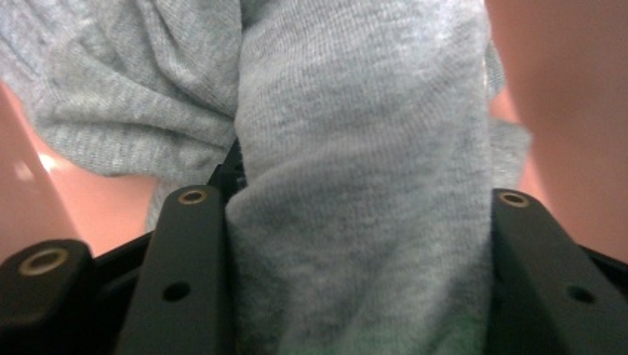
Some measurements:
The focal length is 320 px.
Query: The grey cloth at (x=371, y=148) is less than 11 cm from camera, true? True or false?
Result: true
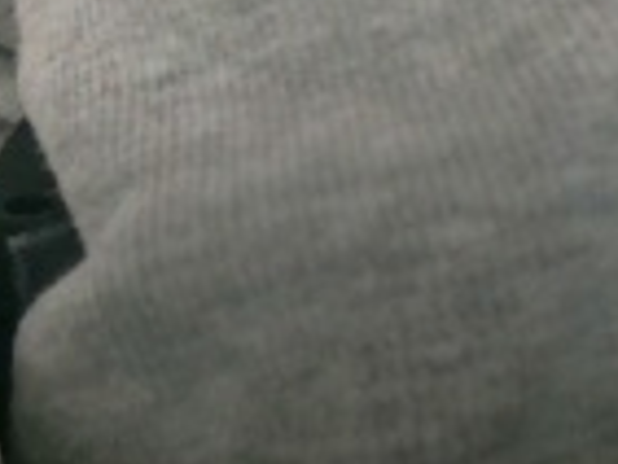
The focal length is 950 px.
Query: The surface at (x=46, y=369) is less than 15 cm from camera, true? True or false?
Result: true
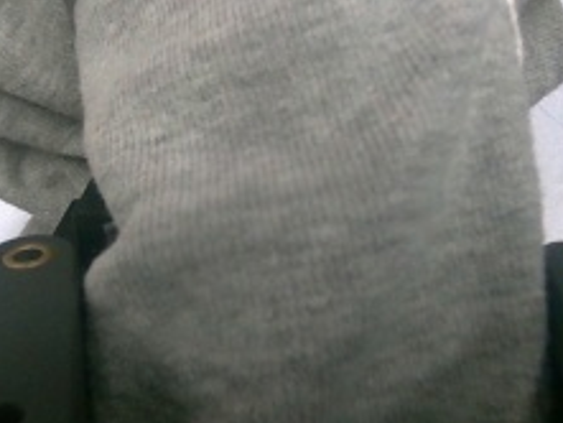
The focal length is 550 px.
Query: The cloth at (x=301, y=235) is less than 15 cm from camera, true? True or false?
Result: true
